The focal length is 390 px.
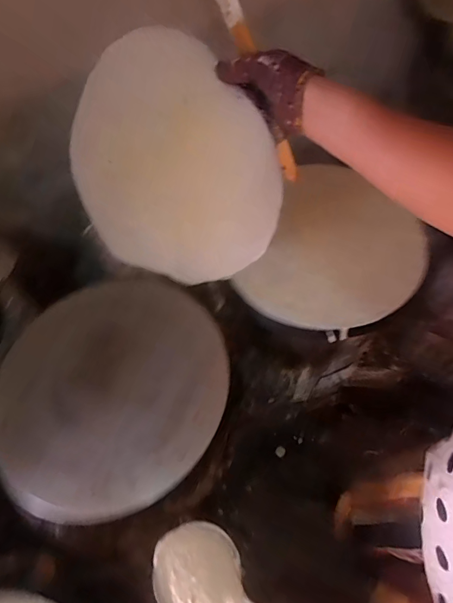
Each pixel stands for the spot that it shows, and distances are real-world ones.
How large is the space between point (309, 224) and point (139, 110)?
36.2 cm

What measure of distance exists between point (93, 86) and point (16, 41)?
31.0 cm

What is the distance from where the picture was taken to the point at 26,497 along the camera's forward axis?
548mm

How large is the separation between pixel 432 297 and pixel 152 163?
688 mm

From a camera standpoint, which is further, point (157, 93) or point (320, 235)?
point (320, 235)

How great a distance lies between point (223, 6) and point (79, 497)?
0.656m

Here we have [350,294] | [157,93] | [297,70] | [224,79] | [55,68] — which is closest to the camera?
[297,70]

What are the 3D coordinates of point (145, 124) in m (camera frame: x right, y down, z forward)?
(-0.117, -0.258, 0.563)

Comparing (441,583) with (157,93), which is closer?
(441,583)

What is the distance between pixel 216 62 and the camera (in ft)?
1.538

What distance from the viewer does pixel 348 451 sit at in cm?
133.3

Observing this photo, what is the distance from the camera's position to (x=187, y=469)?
1.855 ft

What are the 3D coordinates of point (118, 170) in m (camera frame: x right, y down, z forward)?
(-0.171, -0.208, 0.615)

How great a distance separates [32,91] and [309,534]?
1426 mm

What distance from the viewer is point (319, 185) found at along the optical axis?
2.488 feet

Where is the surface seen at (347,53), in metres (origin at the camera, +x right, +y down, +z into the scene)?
(0.370, -0.757, 1.166)

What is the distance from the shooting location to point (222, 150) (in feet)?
1.798

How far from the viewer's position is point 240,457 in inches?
51.87

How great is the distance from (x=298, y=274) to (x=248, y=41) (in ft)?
1.195

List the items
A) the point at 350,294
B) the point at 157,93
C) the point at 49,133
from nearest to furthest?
the point at 157,93 → the point at 350,294 → the point at 49,133

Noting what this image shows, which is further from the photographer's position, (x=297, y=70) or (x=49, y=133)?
(x=49, y=133)

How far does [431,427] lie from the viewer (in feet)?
4.404

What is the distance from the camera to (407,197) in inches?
15.99
